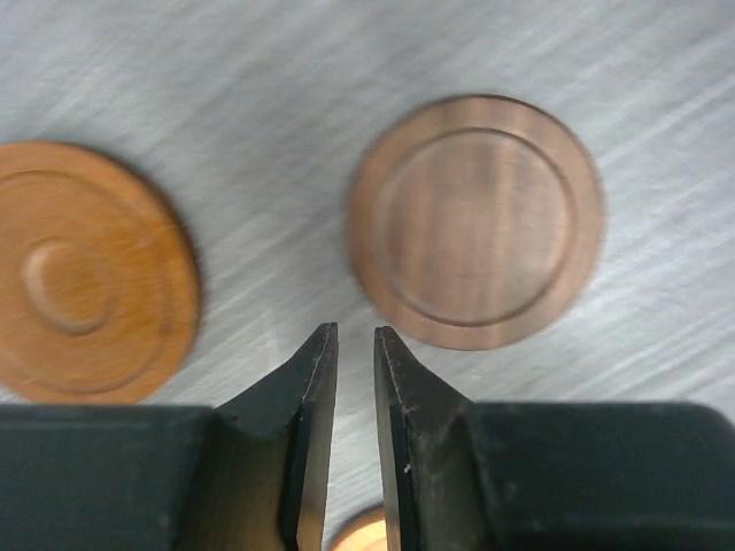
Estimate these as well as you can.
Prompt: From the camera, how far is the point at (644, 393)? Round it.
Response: 7 inches.

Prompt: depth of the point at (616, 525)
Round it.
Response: 1 inch.

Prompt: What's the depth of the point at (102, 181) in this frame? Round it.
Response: 6 inches.

